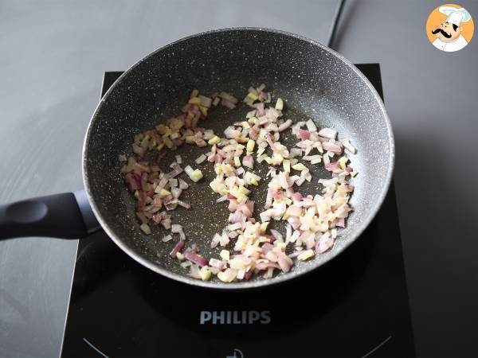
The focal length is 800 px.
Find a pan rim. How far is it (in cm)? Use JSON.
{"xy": [253, 282], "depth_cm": 65.4}
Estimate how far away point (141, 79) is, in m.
0.774
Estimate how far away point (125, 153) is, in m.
0.779
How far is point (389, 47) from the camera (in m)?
0.858
